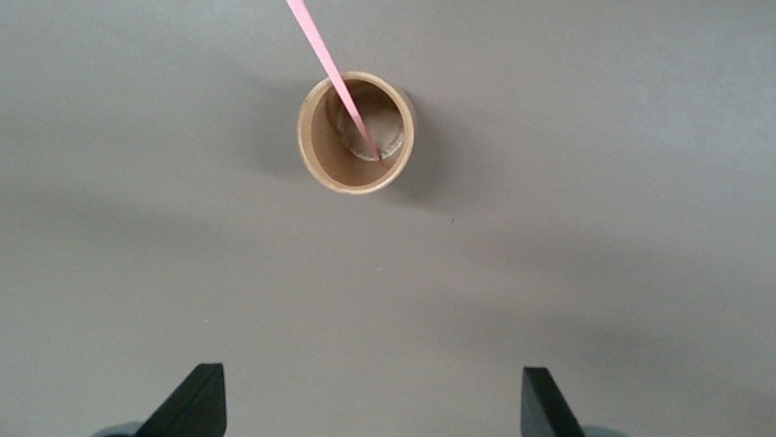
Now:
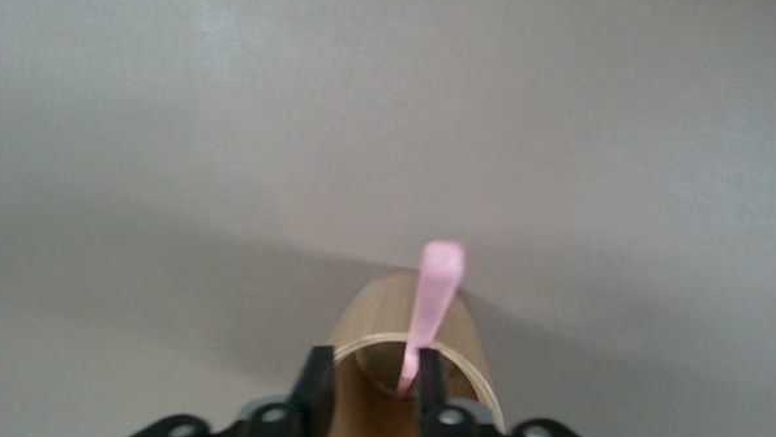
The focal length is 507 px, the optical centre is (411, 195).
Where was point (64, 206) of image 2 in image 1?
[130, 58]
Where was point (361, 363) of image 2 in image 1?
[340, 145]
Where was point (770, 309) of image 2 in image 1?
[608, 86]
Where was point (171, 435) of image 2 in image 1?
on the gripper
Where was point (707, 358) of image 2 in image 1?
[570, 123]
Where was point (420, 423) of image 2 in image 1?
on the gripper
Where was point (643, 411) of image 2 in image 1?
[532, 165]
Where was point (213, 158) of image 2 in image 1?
[228, 14]
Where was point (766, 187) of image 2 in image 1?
[598, 0]
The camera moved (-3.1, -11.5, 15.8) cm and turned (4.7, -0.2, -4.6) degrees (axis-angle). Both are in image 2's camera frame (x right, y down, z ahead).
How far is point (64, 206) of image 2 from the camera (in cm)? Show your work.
In image 1: (130, 58)
Lens distortion: small
Without the rotation = (130, 58) rotated by (-4.7, 0.2, 4.6) degrees = (148, 81)
Disparity in y = 81 - 206 = -125 px
Pixels from centre = 81 - 195 = -114 px
Depth = (focal length * move down - pixels from centre * move ahead) / disparity = (507 * (-11.5) - (-114) * 15.8) / (-125) = (-5830.5 - (-1801.2)) / (-125) = -4029.3 / (-125) = 32.2 cm
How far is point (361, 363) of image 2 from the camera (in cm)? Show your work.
In image 1: (340, 145)
Lens distortion: small
Without the rotation = (340, 145) rotated by (-4.7, 0.2, 4.6) degrees = (345, 181)
Disparity in y = 181 - 363 = -182 px
Pixels from centre = 181 - 195 = -14 px
Depth = (focal length * move down - pixels from centre * move ahead) / disparity = (507 * (-11.5) - (-14) * 15.8) / (-182) = (-5830.5 - (-221.2)) / (-182) = -5609.3 / (-182) = 30.8 cm
